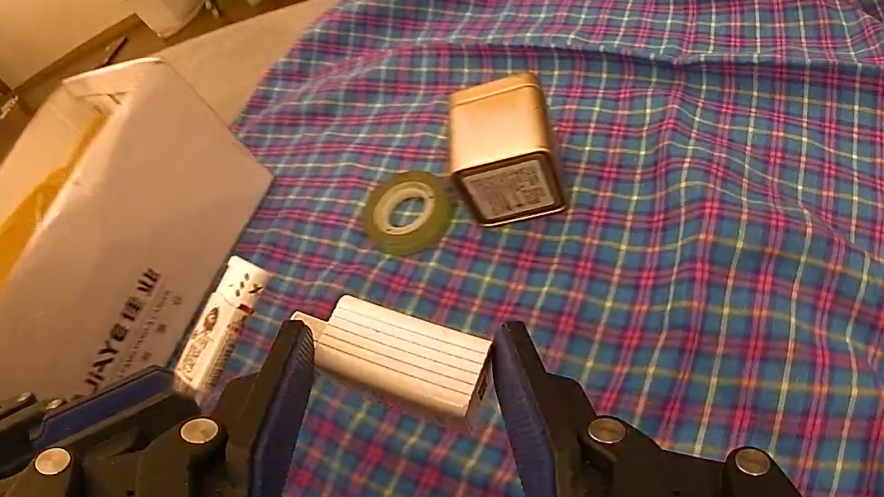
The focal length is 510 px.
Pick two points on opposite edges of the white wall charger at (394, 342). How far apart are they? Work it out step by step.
True span ≈ 2.2 cm
Endpoints: (377, 396), (404, 313)
Apparent span = sqrt((404 - 377)^2 + (396 - 313)^2) = 87 px
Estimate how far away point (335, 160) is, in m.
0.332
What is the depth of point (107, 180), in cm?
24.4
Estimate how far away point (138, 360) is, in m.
0.271
